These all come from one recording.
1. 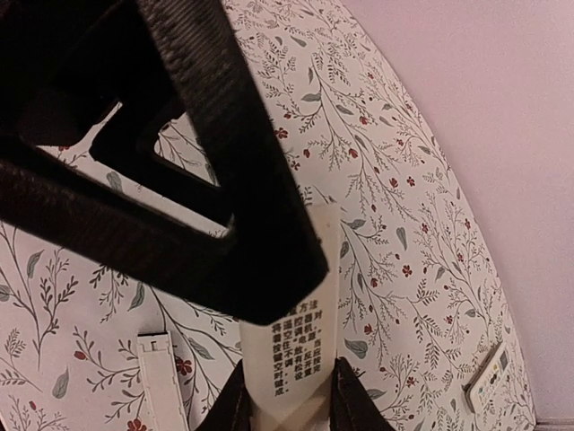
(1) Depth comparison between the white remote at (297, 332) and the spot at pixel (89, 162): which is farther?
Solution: The spot at pixel (89, 162) is more distant.
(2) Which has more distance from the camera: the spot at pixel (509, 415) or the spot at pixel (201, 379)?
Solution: The spot at pixel (509, 415) is the farther one.
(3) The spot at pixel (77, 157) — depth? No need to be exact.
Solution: 25 centimeters, roughly.
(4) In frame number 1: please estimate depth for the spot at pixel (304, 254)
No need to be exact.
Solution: Roughly 5 centimeters.
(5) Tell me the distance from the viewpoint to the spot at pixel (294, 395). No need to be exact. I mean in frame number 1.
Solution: Approximately 8 centimeters.
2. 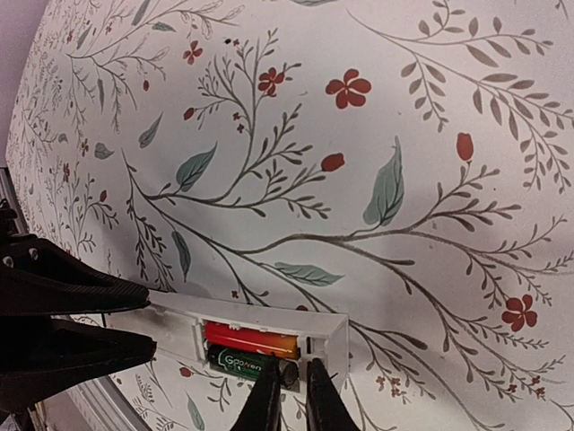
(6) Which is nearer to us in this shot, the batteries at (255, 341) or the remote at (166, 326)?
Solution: That's the batteries.
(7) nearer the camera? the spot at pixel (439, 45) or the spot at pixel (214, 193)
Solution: Closer: the spot at pixel (439, 45)
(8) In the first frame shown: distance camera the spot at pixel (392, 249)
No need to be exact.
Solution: I'd estimate 37 centimeters.
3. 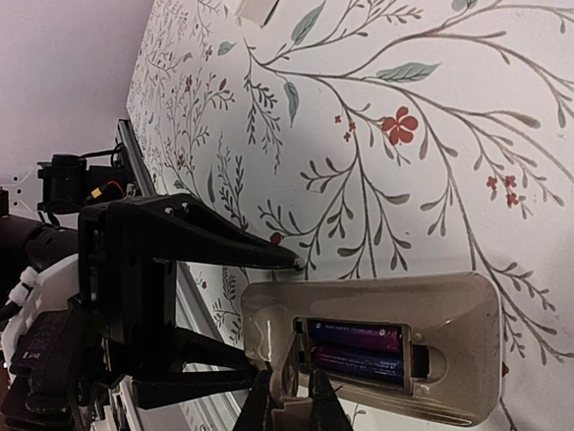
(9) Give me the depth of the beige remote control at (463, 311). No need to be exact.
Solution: Looks like 9 centimeters.
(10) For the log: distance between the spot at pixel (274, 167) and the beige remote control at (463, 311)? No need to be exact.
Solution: approx 12 centimeters
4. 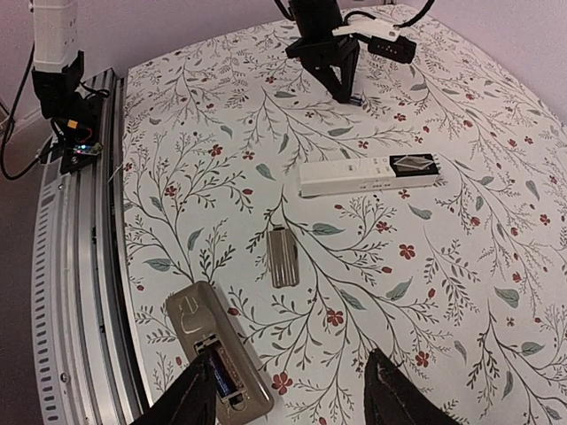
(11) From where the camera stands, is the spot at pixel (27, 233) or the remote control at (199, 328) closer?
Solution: The remote control at (199, 328).
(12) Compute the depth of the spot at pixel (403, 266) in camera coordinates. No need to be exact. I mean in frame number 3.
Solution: That's 12 centimeters.
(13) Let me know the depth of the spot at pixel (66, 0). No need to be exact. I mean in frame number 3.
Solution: Depth: 44 centimeters.
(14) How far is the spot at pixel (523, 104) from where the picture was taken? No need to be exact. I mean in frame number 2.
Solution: Looks like 8 centimeters.
